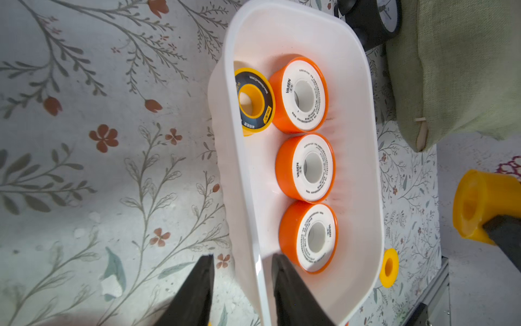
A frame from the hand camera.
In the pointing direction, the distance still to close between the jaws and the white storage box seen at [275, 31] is 12 cm.
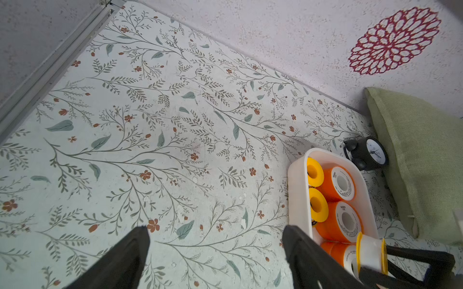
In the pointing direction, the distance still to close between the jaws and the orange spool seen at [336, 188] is 19 cm.
